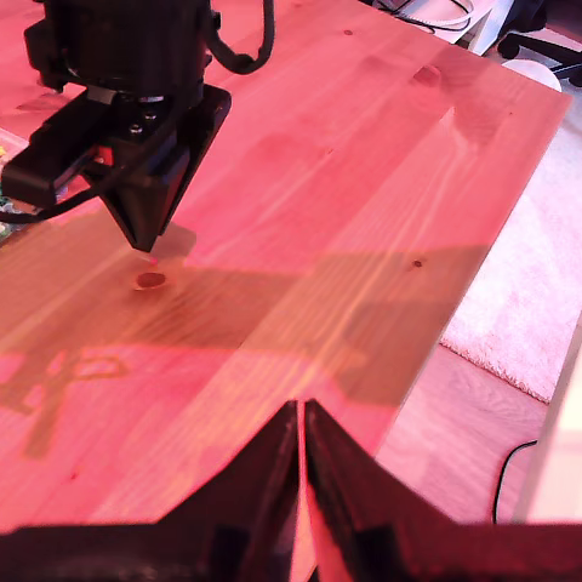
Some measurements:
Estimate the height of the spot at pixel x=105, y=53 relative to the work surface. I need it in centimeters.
13.0 centimetres
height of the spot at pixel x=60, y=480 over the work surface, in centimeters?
0.0 centimetres
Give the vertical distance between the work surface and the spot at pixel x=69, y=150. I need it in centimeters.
11.1 centimetres
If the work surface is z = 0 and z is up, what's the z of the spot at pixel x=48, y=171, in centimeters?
11.3 centimetres
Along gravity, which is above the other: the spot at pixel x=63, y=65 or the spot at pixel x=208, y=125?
the spot at pixel x=63, y=65
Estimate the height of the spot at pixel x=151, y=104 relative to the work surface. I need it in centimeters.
10.6 centimetres
